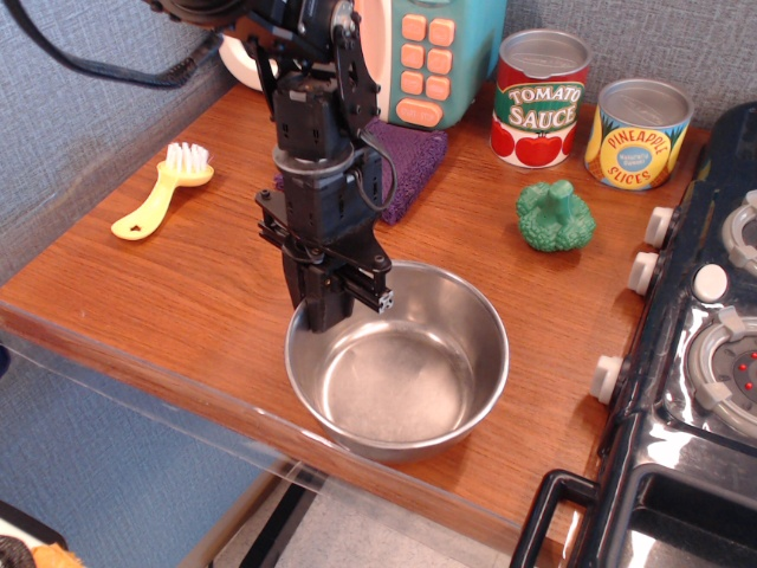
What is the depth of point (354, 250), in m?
0.36
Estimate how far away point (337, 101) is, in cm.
33.1
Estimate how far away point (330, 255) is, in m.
0.36
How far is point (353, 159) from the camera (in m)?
0.35
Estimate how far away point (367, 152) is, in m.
0.36
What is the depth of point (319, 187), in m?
0.35
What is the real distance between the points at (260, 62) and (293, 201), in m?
0.07
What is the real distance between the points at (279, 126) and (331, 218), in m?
0.05
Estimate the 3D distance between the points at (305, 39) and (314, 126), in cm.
5.8
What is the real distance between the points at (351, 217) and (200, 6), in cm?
15.7
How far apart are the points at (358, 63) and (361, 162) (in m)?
0.05
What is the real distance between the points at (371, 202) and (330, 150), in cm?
5.0
